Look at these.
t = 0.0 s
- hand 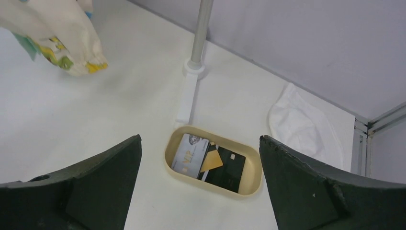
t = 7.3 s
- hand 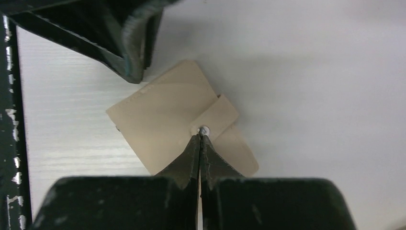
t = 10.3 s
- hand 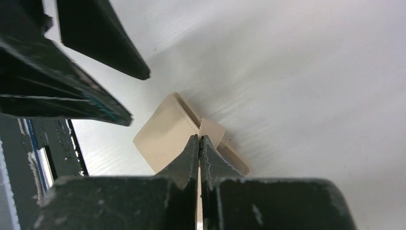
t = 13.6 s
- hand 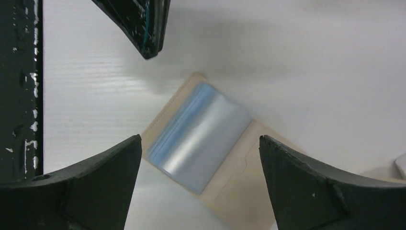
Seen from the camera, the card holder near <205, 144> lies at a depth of 22cm.
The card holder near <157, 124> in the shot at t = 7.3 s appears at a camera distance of 16cm.
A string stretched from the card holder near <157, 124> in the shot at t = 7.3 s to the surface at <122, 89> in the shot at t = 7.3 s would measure 4cm.
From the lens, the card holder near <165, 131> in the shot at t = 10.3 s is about 19cm away.
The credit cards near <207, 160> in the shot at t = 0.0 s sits 41cm from the camera.
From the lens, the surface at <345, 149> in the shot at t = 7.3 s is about 20cm away.
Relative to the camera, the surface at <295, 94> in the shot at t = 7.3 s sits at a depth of 19cm.
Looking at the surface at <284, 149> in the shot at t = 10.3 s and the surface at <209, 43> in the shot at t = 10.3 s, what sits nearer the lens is the surface at <284, 149> in the shot at t = 10.3 s.
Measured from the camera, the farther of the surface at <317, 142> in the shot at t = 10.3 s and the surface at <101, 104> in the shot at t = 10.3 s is the surface at <317, 142> in the shot at t = 10.3 s.
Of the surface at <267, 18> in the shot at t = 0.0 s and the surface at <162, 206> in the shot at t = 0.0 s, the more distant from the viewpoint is the surface at <267, 18> in the shot at t = 0.0 s.
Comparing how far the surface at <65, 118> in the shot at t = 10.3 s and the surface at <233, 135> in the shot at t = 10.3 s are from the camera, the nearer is the surface at <65, 118> in the shot at t = 10.3 s.
